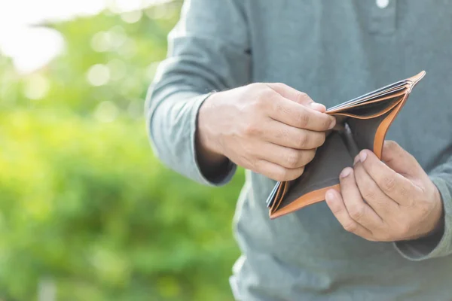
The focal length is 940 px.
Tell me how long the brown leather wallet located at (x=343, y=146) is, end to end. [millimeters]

180 millimeters

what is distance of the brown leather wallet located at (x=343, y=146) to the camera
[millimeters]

821 millimeters

